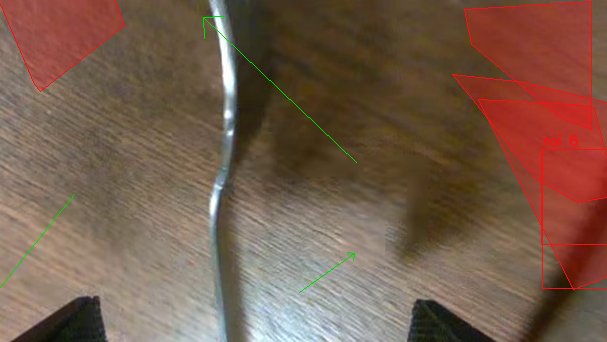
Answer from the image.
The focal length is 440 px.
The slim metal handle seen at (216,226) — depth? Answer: 10.9 cm.
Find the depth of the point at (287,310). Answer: 11.5 cm.
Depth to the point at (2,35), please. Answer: 9.6 cm.
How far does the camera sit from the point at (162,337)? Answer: 11.4 cm.
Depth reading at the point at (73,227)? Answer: 10.6 cm.
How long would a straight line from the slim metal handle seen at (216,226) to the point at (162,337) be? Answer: 3.4 cm.
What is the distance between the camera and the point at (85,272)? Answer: 10.9 cm.
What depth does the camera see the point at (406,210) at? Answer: 11.2 cm.
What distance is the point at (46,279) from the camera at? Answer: 10.8 cm.
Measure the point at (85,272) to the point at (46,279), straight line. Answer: 1.1 cm.
